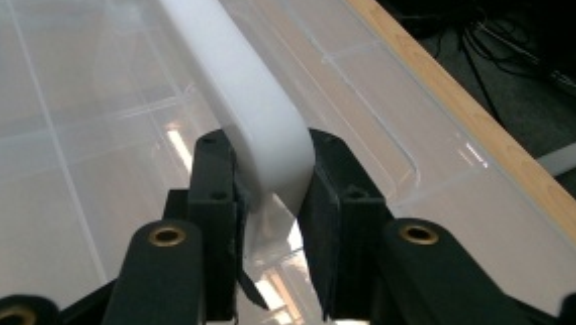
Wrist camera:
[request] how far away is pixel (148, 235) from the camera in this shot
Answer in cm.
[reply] approx. 6.9cm
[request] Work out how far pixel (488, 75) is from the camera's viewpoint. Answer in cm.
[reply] approx. 164.6cm
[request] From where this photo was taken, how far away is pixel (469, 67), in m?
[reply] approx. 1.634m
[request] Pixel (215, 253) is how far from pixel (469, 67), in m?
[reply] approx. 1.726m
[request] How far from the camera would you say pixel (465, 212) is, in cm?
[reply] approx. 37.7cm
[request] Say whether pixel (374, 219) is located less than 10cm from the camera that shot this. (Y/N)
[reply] Y
